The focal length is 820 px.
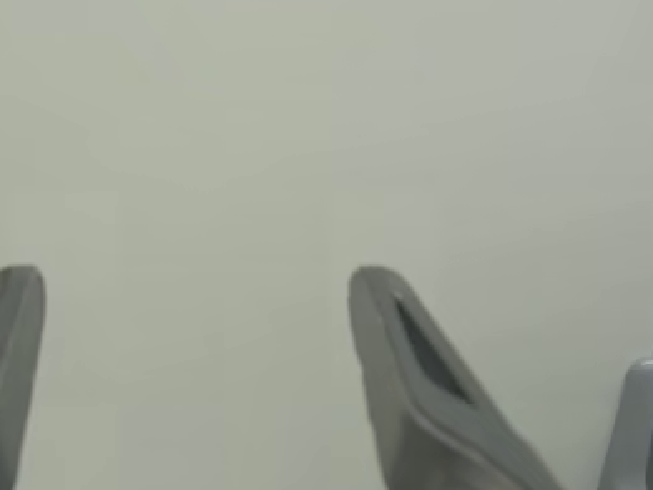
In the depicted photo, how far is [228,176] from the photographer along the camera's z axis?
66.6cm

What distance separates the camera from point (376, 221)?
0.720 meters

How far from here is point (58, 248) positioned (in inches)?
25.39

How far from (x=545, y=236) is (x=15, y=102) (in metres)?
0.483

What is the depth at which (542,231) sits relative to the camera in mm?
773

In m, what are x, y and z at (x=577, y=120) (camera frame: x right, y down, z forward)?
(0.217, -0.110, 0.741)

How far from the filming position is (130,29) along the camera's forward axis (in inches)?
23.64

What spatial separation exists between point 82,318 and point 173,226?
112mm

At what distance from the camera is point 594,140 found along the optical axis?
2.473 ft

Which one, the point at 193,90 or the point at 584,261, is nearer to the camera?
the point at 193,90

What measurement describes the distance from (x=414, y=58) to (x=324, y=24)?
0.271 ft

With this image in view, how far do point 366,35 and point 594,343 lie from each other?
0.394m

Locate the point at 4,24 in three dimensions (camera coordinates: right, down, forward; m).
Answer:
(-0.237, -0.164, 0.573)

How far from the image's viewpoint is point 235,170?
66.5 centimetres

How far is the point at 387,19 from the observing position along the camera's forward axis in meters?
0.657

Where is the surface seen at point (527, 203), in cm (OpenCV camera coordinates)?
(17.8, -3.8, 75.7)

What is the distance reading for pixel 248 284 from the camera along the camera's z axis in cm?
70.6

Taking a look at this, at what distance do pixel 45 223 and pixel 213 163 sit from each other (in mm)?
145

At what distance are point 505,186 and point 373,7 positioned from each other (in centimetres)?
20.5
